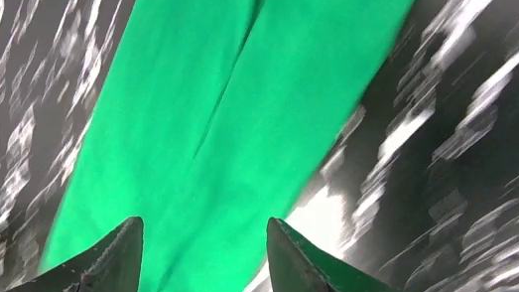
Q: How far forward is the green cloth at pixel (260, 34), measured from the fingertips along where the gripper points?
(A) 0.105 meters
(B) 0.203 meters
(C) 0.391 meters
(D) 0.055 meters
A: (B)
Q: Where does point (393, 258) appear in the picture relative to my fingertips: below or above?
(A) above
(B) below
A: (B)
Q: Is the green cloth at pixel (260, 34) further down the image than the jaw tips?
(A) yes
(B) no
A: (B)
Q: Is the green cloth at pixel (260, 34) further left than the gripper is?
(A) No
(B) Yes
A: (A)
